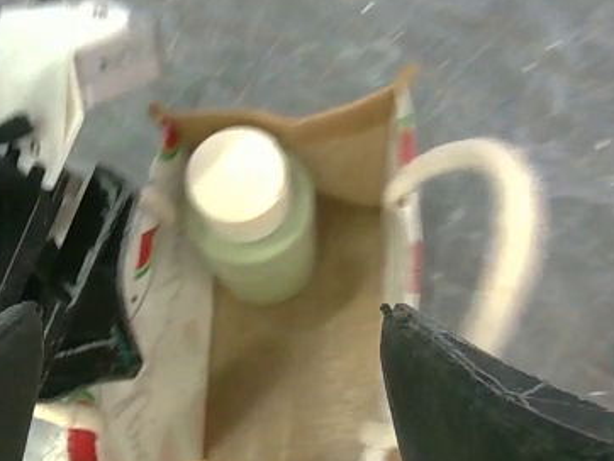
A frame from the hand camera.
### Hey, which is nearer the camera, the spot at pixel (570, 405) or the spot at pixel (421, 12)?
the spot at pixel (570, 405)

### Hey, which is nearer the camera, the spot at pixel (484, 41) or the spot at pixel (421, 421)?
the spot at pixel (421, 421)

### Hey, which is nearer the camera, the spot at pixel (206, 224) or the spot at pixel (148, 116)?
the spot at pixel (206, 224)

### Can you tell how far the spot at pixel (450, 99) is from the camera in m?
0.487 metres

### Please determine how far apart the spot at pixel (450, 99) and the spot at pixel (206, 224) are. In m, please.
0.246 metres

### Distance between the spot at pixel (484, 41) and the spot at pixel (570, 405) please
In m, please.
0.442 metres

